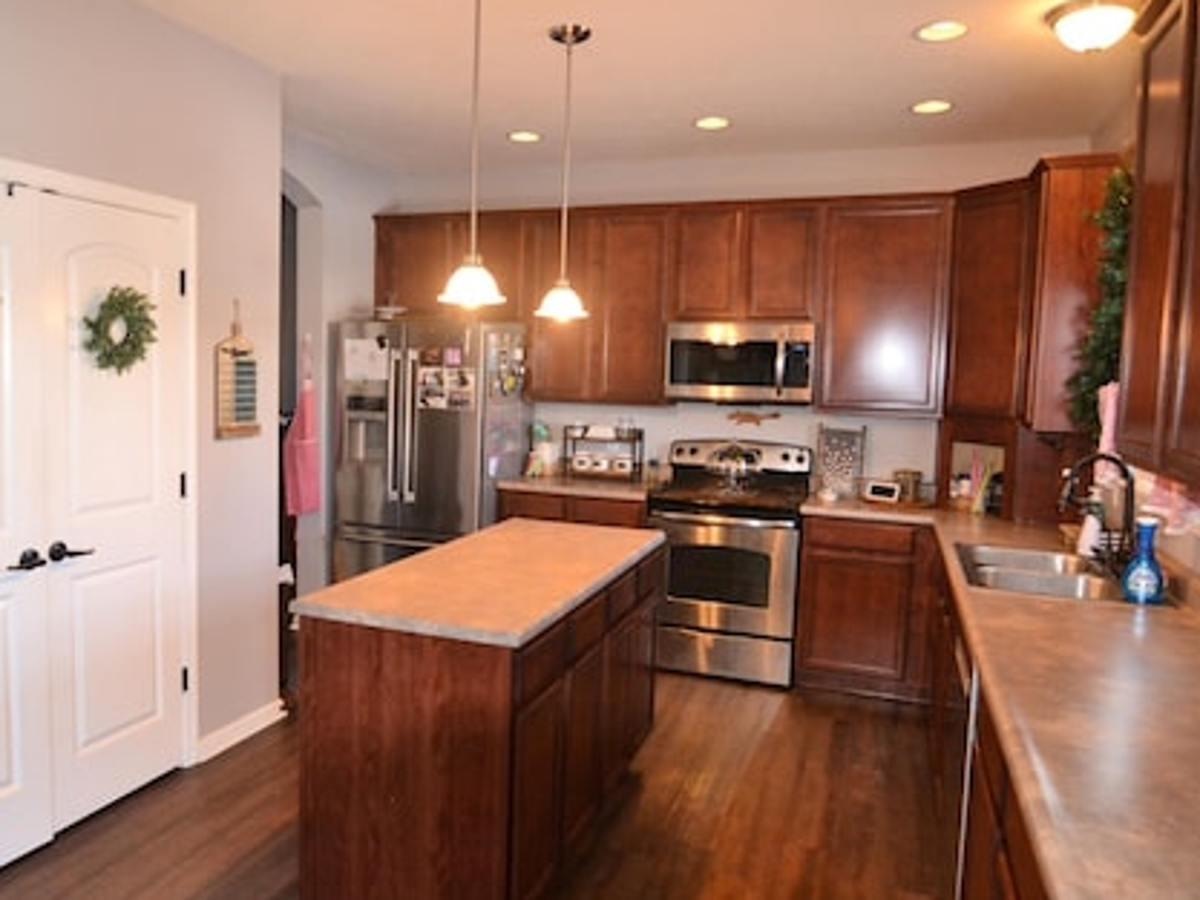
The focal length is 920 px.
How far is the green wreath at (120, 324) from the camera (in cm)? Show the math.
Opposite edges: (120, 285), (120, 374)
True size ~ 29.3 cm
Apparent size = 374 - 285 = 89 px
Depth = focal length * true size / apparent size = 920 * 29.3 / 89 = 302.9 cm
